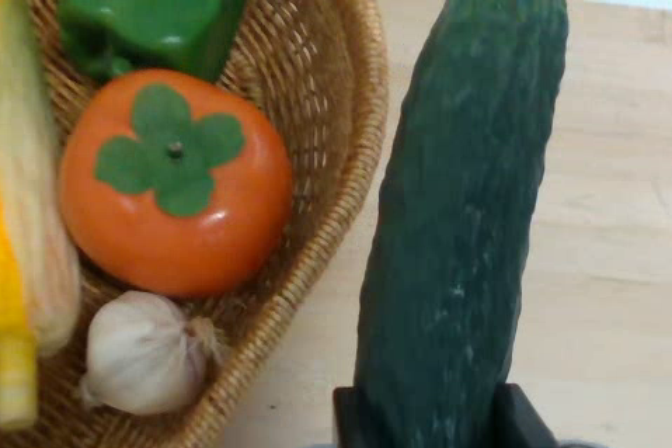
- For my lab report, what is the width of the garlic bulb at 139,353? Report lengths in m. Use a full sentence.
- A gripper closing on the garlic bulb at 139,353 needs an opening of about 0.045 m.
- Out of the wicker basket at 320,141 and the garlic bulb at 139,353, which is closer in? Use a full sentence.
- Of the wicker basket at 320,141 and the garlic bulb at 139,353, the lower depth value goes to the garlic bulb.
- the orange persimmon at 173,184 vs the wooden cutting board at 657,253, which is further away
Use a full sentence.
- For the orange persimmon at 173,184 versus the wooden cutting board at 657,253, the deeper object is the wooden cutting board.
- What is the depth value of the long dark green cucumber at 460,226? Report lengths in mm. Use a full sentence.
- The long dark green cucumber at 460,226 appears at a camera distance of 176 mm.
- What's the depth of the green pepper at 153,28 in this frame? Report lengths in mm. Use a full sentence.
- From the lens, the green pepper at 153,28 is about 331 mm away.
